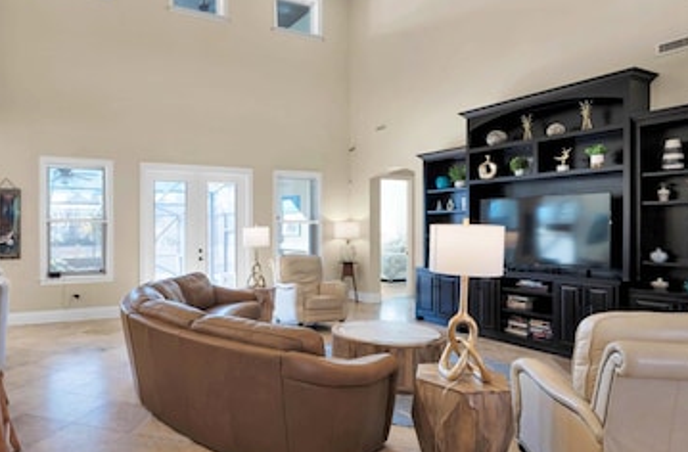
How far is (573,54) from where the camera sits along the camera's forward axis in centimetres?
616

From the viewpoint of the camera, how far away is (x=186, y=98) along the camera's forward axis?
286 inches

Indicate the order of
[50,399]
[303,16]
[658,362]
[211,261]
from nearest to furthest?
[658,362]
[50,399]
[211,261]
[303,16]

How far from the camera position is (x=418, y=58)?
7.92m

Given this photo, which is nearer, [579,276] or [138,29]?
[579,276]

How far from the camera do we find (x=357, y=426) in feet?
8.58

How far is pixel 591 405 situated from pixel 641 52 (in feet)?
14.6

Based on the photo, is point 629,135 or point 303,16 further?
point 303,16

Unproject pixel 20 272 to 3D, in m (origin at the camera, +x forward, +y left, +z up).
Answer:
(5.81, 4.40, -0.64)

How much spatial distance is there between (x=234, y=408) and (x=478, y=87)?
5822 mm

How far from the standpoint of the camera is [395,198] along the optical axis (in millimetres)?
10412

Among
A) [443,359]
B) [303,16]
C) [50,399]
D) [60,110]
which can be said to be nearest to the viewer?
[443,359]

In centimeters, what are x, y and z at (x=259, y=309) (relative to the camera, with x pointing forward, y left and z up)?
(489, 90, -86)

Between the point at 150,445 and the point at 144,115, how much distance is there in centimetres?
541

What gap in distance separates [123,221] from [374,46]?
517 cm

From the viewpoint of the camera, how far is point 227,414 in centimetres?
258

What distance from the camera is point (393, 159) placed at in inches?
325

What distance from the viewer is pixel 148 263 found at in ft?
22.6

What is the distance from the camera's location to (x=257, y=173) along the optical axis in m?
7.98

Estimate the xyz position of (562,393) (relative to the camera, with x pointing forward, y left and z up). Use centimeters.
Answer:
(245, -93, -76)

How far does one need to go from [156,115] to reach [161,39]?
119 centimetres

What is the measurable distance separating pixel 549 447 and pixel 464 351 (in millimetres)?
552
